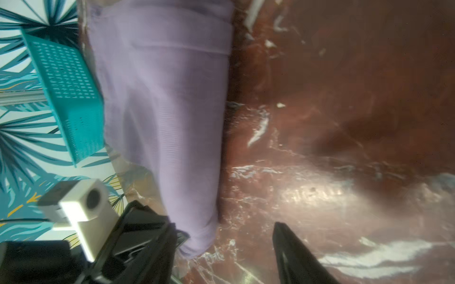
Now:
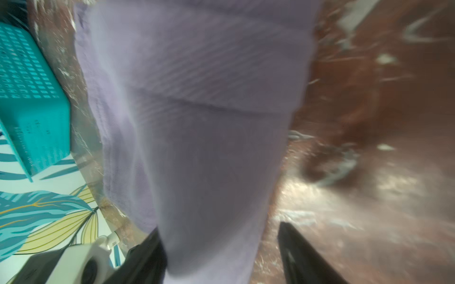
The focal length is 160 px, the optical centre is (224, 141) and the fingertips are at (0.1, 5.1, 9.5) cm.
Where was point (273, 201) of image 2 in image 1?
[230, 160]
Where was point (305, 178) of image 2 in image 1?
[244, 137]
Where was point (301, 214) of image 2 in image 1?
[246, 168]
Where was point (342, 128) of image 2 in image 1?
[257, 95]
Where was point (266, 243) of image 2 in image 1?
[230, 199]
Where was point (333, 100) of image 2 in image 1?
[249, 75]
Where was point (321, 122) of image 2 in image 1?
[246, 93]
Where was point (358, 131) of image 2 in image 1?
[265, 96]
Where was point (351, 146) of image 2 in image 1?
[264, 108]
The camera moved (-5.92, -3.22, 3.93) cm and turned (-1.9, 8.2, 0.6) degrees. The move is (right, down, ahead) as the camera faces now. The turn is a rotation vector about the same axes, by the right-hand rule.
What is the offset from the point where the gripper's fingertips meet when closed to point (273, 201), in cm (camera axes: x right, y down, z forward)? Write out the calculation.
Match in image 1: (230, 160)
Lens distortion: small
With the camera's turn undone = (230, 160) rotated by (1.9, -8.2, -0.6) degrees = (207, 155)
Disparity in x = 207 - 273 = -66 px
Pixels from centre = 207 - 224 = -17 px
Depth = (focal length * move right - pixels from centre * move ahead) / disparity = (160 * (-5.92) - (-17) * 3.93) / (-66) = (-947.2 - (-66.81)) / (-66) = -880.39 / (-66) = 13.3 cm
Right of the camera: about 4.1 cm
Down from the camera: about 4.7 cm
Offset = (right, down, depth) - fingertips = (4.1, 4.7, 13.3) - (0.1, 5.1, 9.5) = (4.0, -0.4, 3.8) cm
Would the fingertips close on that exact spot? no
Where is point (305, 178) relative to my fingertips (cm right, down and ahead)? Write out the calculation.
Match in image 1: (244, 137)
Lens distortion: small
With the camera's turn undone = (244, 137) rotated by (1.9, -8.2, -0.6) degrees = (221, 132)
Disparity in x = 221 - 305 = -84 px
Pixels from centre = 221 - 224 = -3 px
Depth = (focal length * move right - pixels from centre * move ahead) / disparity = (160 * (-5.92) - (-3) * 3.93) / (-84) = (-947.2 - (-11.79)) / (-84) = -935.41 / (-84) = 11.1 cm
Right of the camera: about 5.6 cm
Down from the camera: about 2.4 cm
Offset = (right, down, depth) - fingertips = (5.6, 2.4, 11.1) - (0.1, 5.1, 9.5) = (5.5, -2.7, 1.6) cm
Would the fingertips close on that exact spot? no
